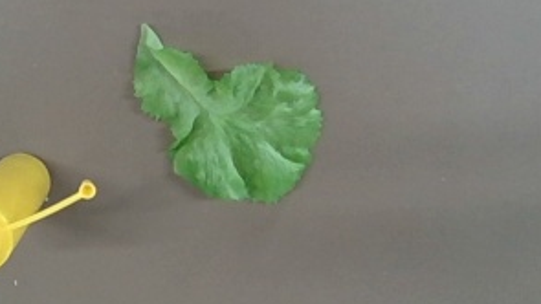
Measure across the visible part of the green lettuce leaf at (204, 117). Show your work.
True size ≈ 14.5 cm
Opposite edges: (137, 97), (312, 151)
Size in pixels = √((312 − 137)² + (151 − 97)²) = 183 px
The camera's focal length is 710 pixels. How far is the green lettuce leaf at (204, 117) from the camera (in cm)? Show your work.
Distance = focal length × true size / size in pixels = 710 × 14.5 / 183 = 56.3 cm
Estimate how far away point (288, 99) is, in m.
0.553
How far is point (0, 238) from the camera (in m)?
0.426
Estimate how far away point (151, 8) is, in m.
0.550
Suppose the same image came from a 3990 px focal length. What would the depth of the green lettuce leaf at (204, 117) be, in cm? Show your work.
Distance = focal length × true size / size in pixels = 3990 × 14.5 / 183 = 316.1 cm
